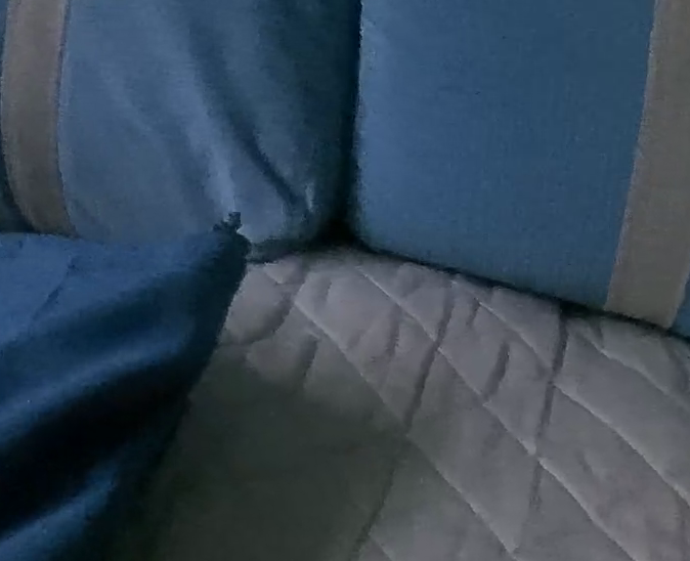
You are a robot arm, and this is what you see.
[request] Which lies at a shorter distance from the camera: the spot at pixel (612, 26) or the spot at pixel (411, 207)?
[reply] the spot at pixel (612, 26)
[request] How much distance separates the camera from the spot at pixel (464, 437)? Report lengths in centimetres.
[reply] 35.9cm
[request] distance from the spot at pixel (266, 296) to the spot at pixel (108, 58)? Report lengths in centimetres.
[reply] 17.8cm
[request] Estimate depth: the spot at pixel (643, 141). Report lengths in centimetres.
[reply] 39.9cm
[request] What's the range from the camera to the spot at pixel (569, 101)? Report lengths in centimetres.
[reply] 40.6cm
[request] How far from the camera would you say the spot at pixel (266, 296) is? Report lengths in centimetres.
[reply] 43.9cm
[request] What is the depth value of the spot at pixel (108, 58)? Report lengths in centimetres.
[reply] 44.0cm
